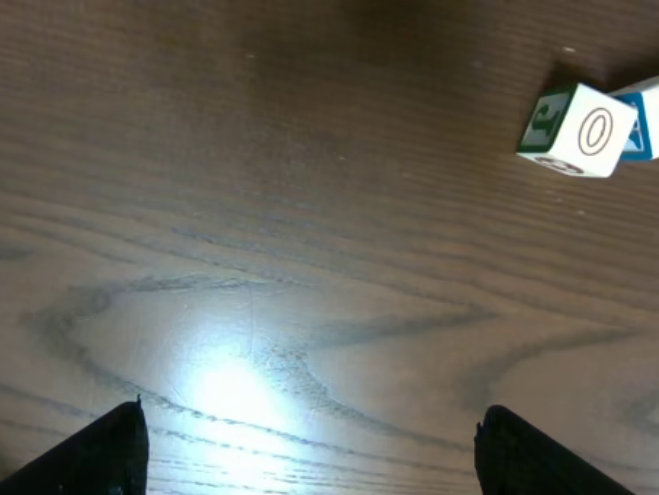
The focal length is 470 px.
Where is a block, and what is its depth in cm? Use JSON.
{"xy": [579, 125], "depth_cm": 19.2}
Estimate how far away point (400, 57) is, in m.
0.21
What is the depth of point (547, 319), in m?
0.24
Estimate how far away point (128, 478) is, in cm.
8.9
